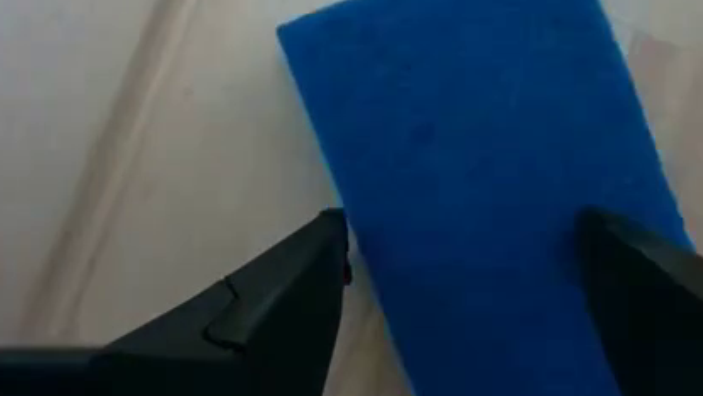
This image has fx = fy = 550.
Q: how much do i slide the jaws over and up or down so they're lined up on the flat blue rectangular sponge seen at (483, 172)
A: Adjust 0.3 cm right and 1.3 cm up.
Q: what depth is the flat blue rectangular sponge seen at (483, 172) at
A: Roughly 10.5 cm from the viewpoint.
